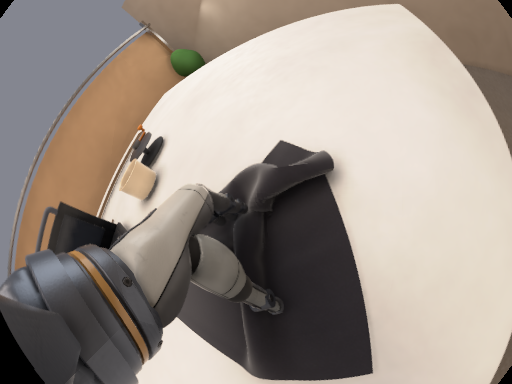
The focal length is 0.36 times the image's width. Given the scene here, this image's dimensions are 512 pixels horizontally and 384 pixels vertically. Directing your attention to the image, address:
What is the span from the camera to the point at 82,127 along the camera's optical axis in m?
0.939

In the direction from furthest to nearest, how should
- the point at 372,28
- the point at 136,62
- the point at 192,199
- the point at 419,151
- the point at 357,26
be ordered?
the point at 136,62 > the point at 357,26 > the point at 372,28 > the point at 419,151 > the point at 192,199

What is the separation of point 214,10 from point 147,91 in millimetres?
1028

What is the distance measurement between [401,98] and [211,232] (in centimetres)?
32.2

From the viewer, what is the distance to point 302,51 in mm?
369

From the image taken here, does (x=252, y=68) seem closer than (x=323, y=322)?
No

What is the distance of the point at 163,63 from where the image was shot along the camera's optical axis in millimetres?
1390

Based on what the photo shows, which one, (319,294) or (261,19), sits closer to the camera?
(319,294)

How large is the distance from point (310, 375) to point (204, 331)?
0.143 m

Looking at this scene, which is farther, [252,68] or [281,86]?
[252,68]

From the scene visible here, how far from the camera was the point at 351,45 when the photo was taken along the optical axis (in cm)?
28.3

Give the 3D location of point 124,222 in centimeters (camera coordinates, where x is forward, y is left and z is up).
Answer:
(50.2, 43.3, -10.0)

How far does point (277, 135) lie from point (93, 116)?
62.95 inches

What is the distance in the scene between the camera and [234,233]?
0.201 metres

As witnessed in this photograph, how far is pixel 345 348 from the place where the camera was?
10.9cm

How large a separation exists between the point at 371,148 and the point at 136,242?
22.8 cm

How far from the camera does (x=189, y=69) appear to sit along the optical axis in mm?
1503

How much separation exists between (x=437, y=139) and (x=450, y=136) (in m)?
0.021

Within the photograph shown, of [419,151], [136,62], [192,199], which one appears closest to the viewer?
[192,199]

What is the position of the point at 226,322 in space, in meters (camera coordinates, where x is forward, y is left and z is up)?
(0.182, 0.035, -0.155)

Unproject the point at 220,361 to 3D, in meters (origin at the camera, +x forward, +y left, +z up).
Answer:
(0.158, 0.044, -0.208)

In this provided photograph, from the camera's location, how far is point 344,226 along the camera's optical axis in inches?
6.46

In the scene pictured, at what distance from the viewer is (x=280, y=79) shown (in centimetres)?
35.1
